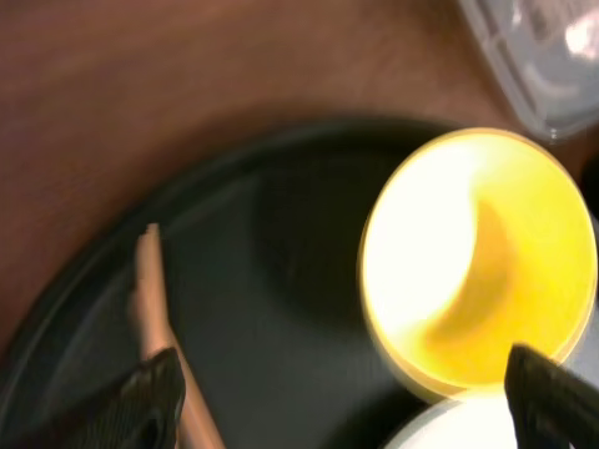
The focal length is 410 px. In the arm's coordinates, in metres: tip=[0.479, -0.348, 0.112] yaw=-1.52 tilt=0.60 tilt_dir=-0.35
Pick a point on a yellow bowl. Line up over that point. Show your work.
Yellow bowl: at (477, 257)
Going straight down, the gripper lands at: (287, 309)
Error right in the picture: about 0.108 m
Error up in the picture: about 0.028 m
Picture right, in the arm's axes = (cos(yaw), sin(yaw)) = (cos(-1.52), sin(-1.52)) = (0.051, -0.999)
Picture up, in the arm's axes = (-sin(yaw), cos(yaw)) = (0.999, 0.051)
Move = error right * picture right + error up * picture up = 0.108 * (0.051, -0.999) + 0.028 * (0.999, 0.051) = (0.033, -0.106) m
Goal = tip + move = (0.479, -0.348) + (0.033, -0.106) = (0.512, -0.454) m
Distance to move = sqrt(0.033^2 + (-0.106)^2) = 0.111 m
Lined up before the move (within 0.02 m)? 0.111 >= 0.02, so no
